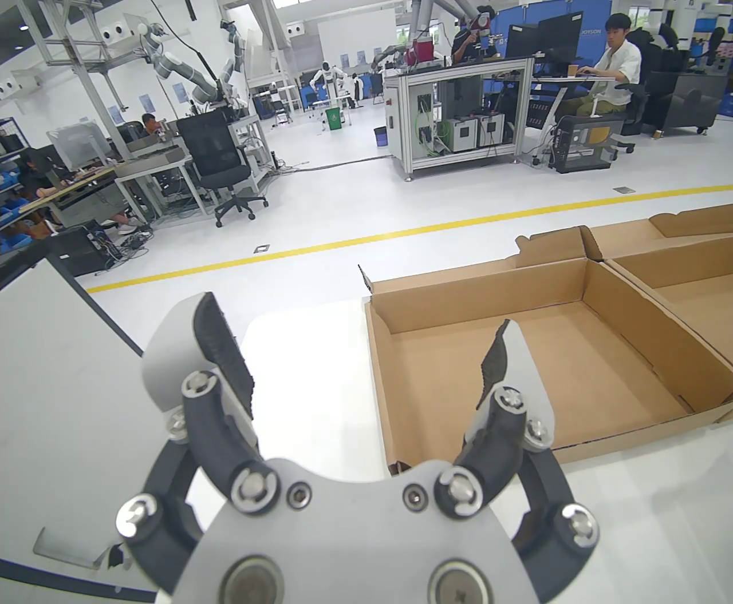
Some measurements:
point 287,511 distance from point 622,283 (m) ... 0.4
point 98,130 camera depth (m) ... 3.2
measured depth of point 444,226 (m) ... 2.1
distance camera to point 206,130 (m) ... 2.7
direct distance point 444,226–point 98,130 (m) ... 4.4
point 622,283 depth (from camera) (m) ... 0.3
